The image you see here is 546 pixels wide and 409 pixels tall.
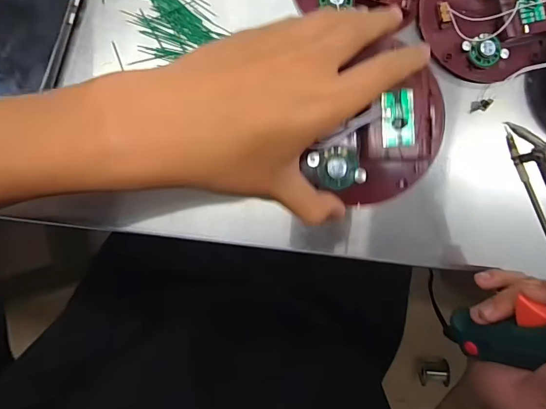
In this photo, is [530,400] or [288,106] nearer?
[288,106]

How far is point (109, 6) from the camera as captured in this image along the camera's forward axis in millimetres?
341

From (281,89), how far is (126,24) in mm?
222

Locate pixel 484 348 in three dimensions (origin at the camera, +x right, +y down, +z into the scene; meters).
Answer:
(0.173, 0.116, 0.305)

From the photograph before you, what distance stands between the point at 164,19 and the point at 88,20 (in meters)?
0.06

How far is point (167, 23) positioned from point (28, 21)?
0.360ft

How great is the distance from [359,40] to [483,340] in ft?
0.83

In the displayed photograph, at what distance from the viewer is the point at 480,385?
0.997 feet

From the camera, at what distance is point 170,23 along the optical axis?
336 mm

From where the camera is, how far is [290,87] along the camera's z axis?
0.19 meters

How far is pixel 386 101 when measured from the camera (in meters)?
0.24

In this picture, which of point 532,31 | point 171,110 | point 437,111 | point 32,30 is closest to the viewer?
point 171,110

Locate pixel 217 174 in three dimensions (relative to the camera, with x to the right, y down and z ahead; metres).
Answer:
(-0.027, -0.017, 0.203)

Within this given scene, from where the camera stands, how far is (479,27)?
298mm

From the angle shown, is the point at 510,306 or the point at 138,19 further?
the point at 138,19

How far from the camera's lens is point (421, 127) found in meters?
0.24

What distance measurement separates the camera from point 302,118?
198mm

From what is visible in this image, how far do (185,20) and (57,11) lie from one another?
0.339ft

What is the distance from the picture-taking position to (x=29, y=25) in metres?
0.34

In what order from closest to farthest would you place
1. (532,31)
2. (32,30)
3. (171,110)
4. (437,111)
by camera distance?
(171,110), (437,111), (532,31), (32,30)

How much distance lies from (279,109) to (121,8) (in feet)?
0.78

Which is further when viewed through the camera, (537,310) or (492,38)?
(492,38)

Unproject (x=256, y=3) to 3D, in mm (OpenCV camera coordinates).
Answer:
(-13, -180, 331)
